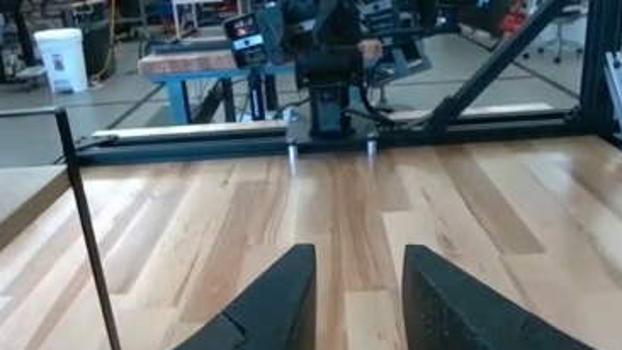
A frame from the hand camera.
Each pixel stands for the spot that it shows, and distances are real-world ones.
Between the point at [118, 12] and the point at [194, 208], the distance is 4863 mm.
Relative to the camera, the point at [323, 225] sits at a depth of 555 mm.
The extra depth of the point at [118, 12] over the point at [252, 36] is 4362 mm.
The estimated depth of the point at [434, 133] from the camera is 765 mm.
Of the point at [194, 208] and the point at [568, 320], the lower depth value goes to the point at [568, 320].
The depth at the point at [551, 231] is 506 mm.
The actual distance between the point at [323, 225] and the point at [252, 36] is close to 219 mm.
